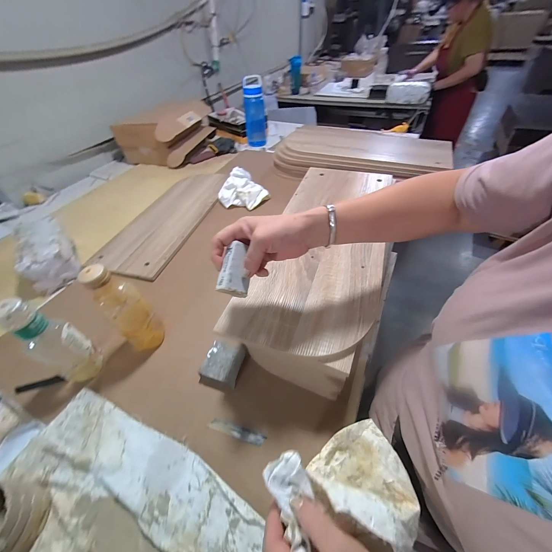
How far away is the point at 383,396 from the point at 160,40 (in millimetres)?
1865

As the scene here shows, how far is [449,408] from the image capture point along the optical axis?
219 millimetres

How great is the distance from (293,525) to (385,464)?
109 millimetres

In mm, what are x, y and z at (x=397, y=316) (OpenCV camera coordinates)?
(355, 120, 721)

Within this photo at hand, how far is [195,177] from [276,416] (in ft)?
3.271

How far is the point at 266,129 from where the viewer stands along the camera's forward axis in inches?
58.46

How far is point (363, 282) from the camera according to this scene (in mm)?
435

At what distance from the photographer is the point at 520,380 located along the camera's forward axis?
0.577 ft

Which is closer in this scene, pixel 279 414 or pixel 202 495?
pixel 202 495

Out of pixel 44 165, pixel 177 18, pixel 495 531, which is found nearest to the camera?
pixel 495 531

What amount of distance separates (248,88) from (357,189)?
0.925 meters

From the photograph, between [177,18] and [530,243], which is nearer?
[530,243]

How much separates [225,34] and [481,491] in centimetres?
236.1

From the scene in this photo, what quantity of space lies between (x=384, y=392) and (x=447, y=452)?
7.22 inches

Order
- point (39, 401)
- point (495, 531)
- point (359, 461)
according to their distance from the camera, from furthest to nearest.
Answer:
point (39, 401), point (359, 461), point (495, 531)

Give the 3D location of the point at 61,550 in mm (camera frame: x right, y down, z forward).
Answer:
(-289, 370, 332)

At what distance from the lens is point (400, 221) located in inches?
12.65

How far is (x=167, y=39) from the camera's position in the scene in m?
1.331

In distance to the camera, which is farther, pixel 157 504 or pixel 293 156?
pixel 293 156

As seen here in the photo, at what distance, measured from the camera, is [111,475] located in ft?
1.221

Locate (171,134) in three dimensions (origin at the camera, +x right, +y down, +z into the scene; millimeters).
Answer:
(-450, -609, 1063)

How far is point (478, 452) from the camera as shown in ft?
0.604

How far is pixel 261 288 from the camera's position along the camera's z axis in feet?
1.431
